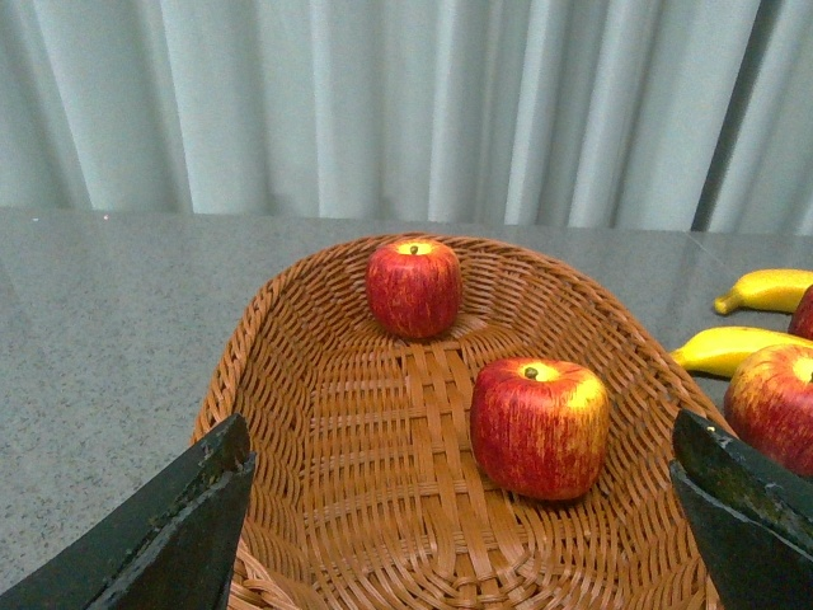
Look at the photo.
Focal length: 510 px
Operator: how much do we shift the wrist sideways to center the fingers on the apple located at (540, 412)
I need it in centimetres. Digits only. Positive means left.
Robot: -5.0
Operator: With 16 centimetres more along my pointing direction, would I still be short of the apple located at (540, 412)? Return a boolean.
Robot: false
